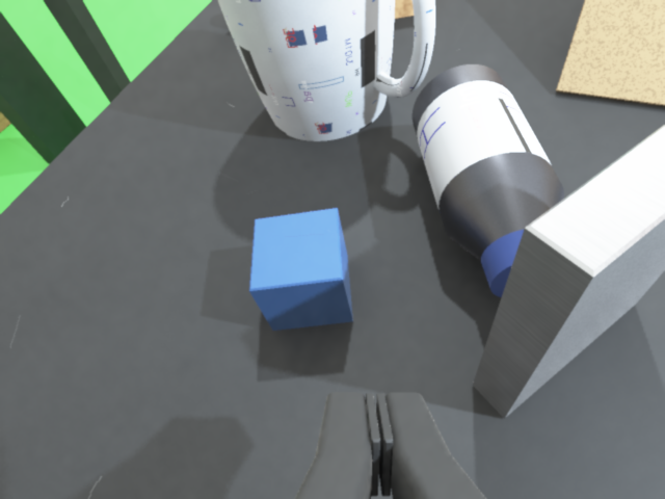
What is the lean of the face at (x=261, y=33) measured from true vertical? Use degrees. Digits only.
2
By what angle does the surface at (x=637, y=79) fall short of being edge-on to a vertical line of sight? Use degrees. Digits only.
45
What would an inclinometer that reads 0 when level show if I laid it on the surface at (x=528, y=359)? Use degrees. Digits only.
90
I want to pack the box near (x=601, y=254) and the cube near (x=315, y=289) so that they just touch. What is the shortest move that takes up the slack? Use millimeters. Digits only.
56
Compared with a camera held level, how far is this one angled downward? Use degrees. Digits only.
53
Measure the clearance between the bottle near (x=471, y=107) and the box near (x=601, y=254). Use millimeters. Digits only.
4
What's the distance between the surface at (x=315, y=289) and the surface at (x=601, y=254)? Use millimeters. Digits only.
106
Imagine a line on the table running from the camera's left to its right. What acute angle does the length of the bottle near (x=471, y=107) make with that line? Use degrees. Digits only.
86
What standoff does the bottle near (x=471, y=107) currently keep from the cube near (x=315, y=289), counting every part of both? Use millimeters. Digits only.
45
